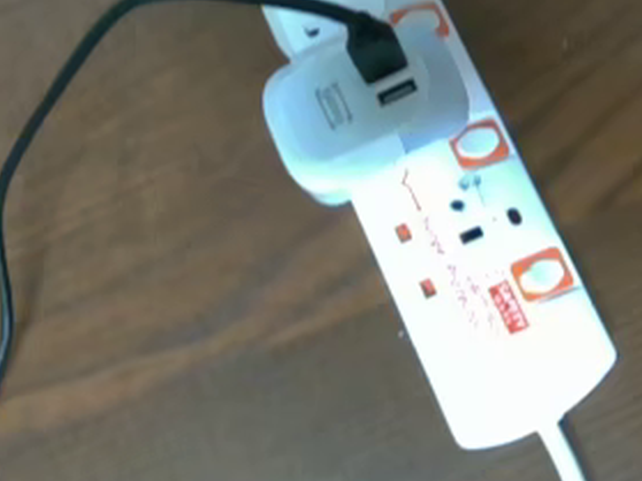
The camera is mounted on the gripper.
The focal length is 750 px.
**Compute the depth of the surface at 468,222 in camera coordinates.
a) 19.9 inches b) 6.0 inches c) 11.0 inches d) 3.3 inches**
c

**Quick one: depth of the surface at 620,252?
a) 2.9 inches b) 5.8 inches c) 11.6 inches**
c

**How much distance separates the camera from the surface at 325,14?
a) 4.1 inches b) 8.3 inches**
b

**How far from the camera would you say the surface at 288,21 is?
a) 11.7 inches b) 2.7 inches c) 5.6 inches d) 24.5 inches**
a

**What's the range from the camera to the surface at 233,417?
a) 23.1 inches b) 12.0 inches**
b

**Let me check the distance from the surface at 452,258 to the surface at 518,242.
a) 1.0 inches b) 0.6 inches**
a

